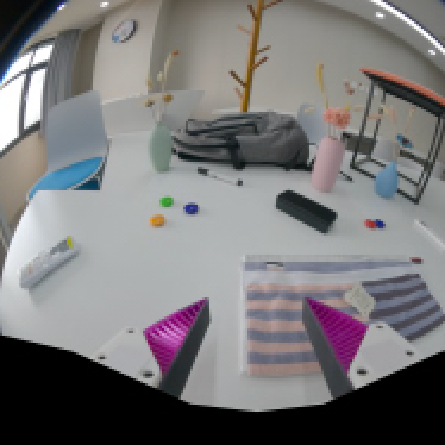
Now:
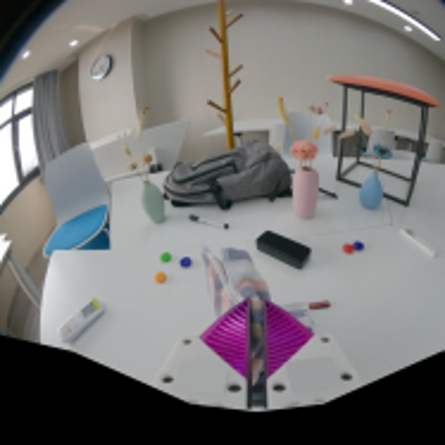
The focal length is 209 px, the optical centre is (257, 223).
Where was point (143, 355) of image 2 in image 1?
[119, 313]
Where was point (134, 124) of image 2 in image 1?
[143, 90]
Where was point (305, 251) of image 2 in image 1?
[332, 215]
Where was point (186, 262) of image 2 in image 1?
[191, 209]
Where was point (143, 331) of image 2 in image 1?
[124, 281]
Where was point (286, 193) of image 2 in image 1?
[302, 167]
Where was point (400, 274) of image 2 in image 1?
[420, 258]
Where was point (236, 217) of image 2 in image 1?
[250, 178]
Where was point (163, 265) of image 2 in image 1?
[162, 208]
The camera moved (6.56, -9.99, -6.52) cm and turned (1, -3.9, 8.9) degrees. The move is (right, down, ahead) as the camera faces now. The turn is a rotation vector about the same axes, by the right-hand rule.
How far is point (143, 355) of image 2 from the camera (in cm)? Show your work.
Match in image 1: (119, 313)
Lens distortion: too large to triangulate
Estimated depth ≈ 28.2 cm
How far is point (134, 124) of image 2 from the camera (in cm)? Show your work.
Match in image 1: (143, 90)
Lens distortion: too large to triangulate
Estimated depth ≈ 194.4 cm
